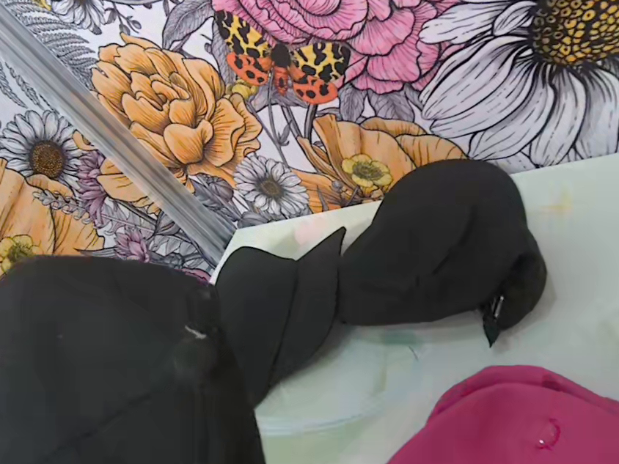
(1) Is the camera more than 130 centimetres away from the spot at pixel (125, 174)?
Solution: no
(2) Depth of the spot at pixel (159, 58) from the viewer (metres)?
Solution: 0.598 metres
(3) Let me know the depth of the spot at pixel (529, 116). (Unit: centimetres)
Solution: 49.2 centimetres
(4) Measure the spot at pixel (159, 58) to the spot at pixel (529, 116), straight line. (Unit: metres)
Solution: 0.419 metres
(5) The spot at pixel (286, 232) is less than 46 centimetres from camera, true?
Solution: no
